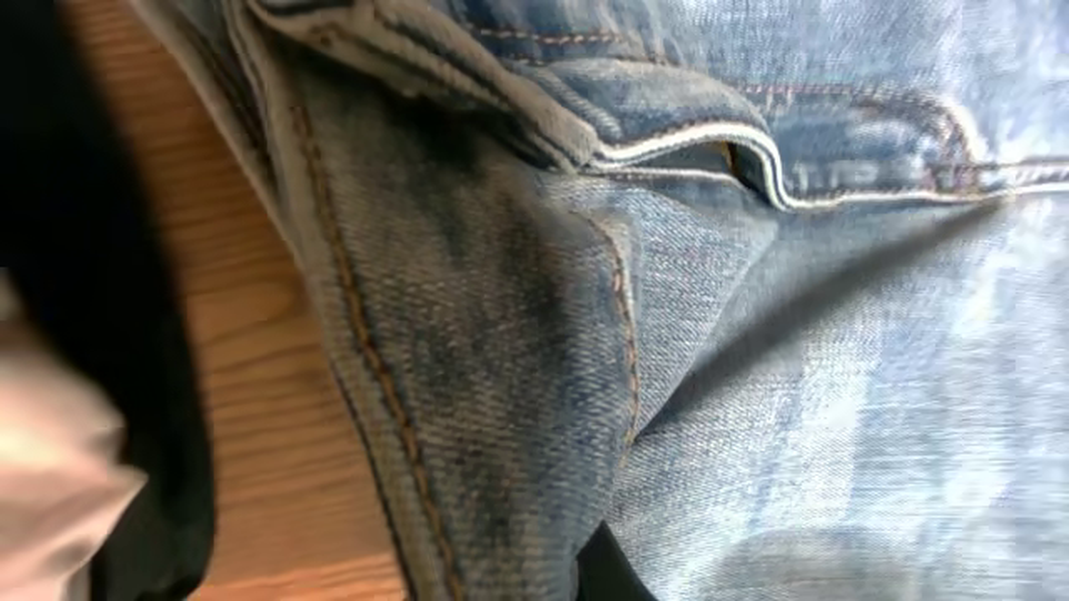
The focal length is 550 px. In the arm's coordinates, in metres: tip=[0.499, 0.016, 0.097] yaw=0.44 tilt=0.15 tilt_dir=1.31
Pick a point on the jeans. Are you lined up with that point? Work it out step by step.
Jeans: pixel (673, 222)
Going straight down, the gripper lands at: (506, 303)
Error right in the picture ~ 0.055 m
Error up in the picture ~ 0.029 m
Picture right, in the arm's axes = (cos(yaw), sin(yaw)) = (cos(0.44), sin(0.44)) = (0.905, 0.426)
Picture up, in the arm's axes = (-sin(yaw), cos(yaw)) = (-0.426, 0.905)
Move = error right * picture right + error up * picture up = 0.055 * (0.905, 0.426) + 0.029 * (-0.426, 0.905) = (0.037, 0.050) m
New position = tip + move = (0.499, 0.016) + (0.037, 0.050) = (0.536, 0.066) m
Length of the move = sqrt(0.037**2 + 0.050**2) = 0.062 m
Lined up (within 0.02 m)? 0.062 >= 0.02, so no
